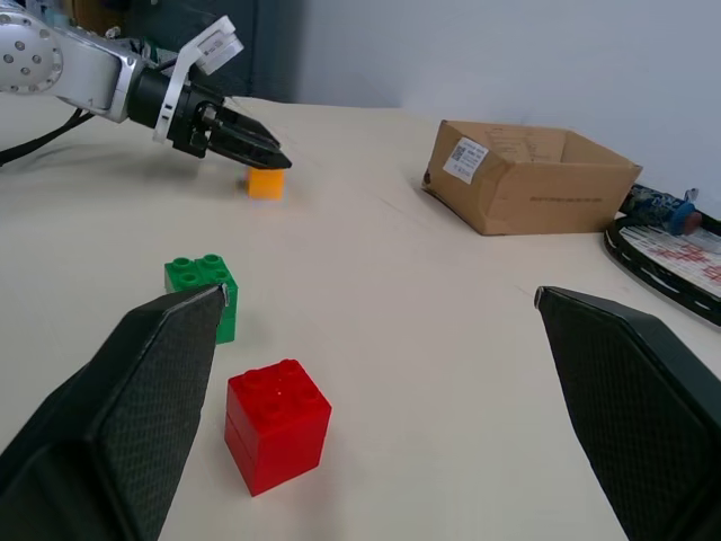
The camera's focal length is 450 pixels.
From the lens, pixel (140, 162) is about 43.3 centimeters away.
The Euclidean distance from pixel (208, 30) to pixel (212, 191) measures 13.5 centimeters.
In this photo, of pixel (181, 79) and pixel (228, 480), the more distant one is pixel (181, 79).
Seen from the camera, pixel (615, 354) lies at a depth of 7.2 centimeters.
